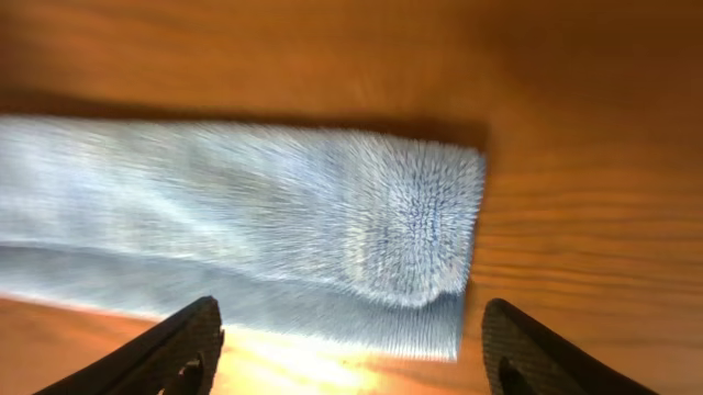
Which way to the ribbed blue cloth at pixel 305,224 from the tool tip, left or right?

Left

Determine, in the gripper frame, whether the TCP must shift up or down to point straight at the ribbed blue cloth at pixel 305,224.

Down

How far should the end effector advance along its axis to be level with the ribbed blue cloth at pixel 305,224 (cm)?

9.3 centimetres

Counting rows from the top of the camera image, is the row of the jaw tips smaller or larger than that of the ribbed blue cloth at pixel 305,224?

Larger

